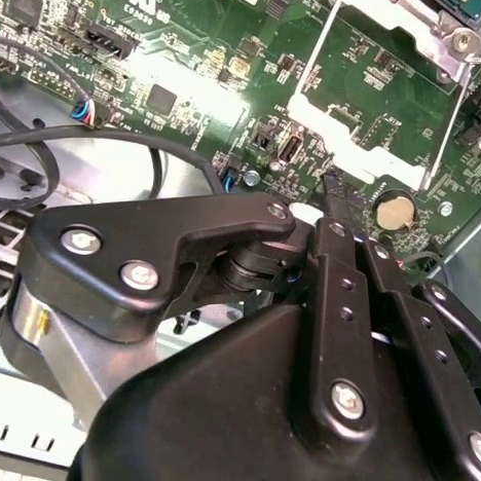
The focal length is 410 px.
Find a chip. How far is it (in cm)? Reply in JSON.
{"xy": [160, 101], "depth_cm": 17.8}
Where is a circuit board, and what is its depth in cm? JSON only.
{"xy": [206, 67], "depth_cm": 17.1}
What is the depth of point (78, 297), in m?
0.067
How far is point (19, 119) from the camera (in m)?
0.177
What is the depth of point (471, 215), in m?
0.215
